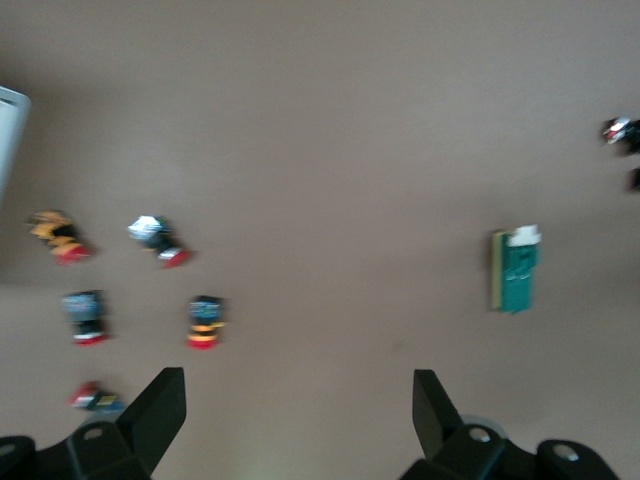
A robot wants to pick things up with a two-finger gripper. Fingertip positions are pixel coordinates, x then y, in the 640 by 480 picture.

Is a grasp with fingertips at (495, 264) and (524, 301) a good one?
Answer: No

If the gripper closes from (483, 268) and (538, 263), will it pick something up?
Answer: Yes

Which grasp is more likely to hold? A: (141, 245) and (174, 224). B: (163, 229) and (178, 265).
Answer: A

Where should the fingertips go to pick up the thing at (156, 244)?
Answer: [[148, 251], [176, 231]]

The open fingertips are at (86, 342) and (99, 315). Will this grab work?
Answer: No

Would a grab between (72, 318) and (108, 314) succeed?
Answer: Yes

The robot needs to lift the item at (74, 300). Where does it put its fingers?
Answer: [[67, 325], [115, 318]]

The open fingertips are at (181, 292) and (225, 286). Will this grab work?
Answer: No

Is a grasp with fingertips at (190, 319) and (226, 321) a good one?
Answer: Yes

